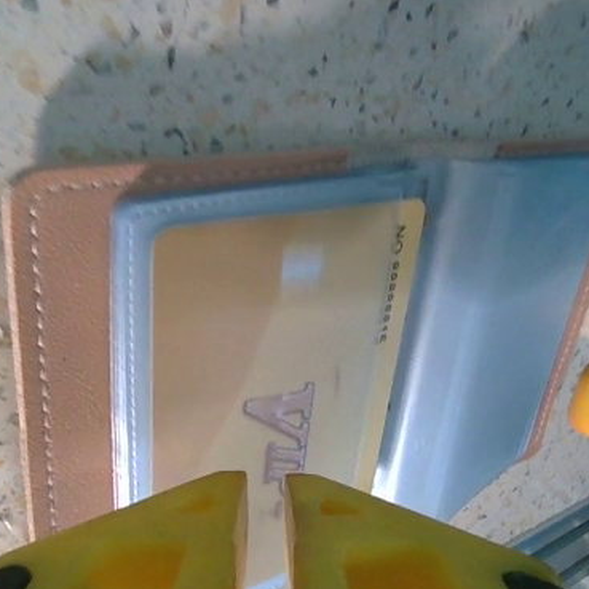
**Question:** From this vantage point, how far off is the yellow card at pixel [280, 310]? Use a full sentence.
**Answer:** The distance between the lens and the yellow card at pixel [280, 310] is 10.7 cm.

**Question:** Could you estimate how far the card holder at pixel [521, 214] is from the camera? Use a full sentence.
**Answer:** In camera coordinates, the card holder at pixel [521, 214] has a depth of 13.6 cm.

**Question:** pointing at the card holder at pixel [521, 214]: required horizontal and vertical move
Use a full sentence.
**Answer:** The planar move that aligns the end effector with the card holder at pixel [521, 214] is 5.6 cm right and 2.3 cm up.

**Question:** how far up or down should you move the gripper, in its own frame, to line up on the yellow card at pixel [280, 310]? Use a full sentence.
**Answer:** The up/down offset of the yellow card at pixel [280, 310] from the tool axis, in the end effector's frame, is 1.9 cm up.

